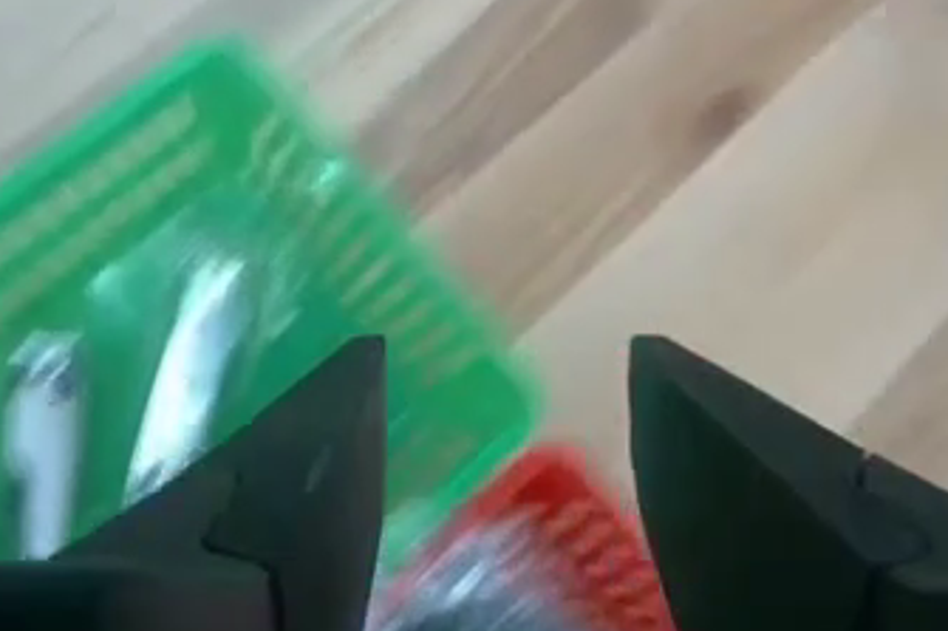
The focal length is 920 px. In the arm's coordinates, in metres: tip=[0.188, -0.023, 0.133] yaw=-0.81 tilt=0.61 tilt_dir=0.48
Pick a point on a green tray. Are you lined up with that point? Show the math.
Green tray: pixel (66, 338)
Going straight down, the gripper lands at: (375, 413)
Error right in the picture ≈ -0.080 m
Error up in the picture ≈ 0.018 m
Picture right, in the arm's axes = (cos(yaw), sin(yaw)) = (cos(-0.81), sin(-0.81)) = (0.689, -0.724)
Picture up, in the arm's axes = (-sin(yaw), cos(yaw)) = (0.724, 0.689)
Move = error right × picture right + error up × picture up = -0.080 × (0.689, -0.724) + 0.018 × (0.724, 0.689) = (-0.042, 0.070) m
New position = tip + move = (0.188, -0.023) + (-0.042, 0.070) = (0.146, 0.047) m
Length of the move = √((-0.042)² + 0.070²) = 0.082 m
Lined up (within 0.02 m)? 0.082 ≥ 0.02, so no
